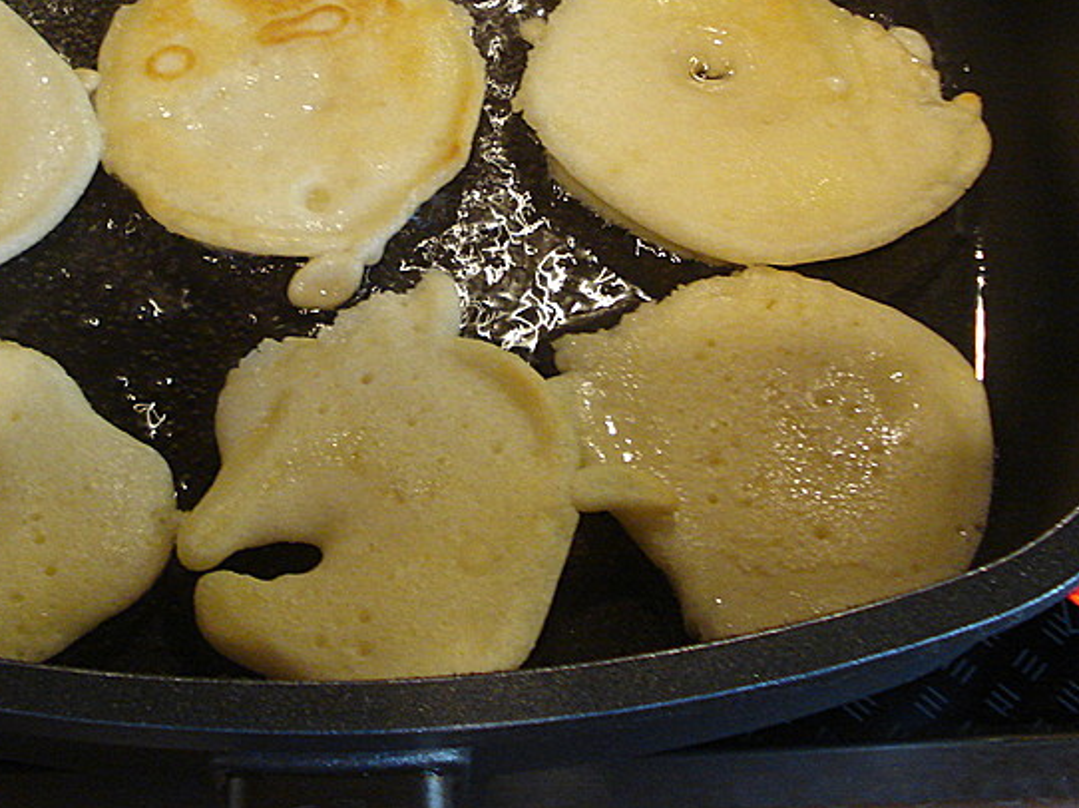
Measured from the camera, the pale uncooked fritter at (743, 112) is 408 mm away.
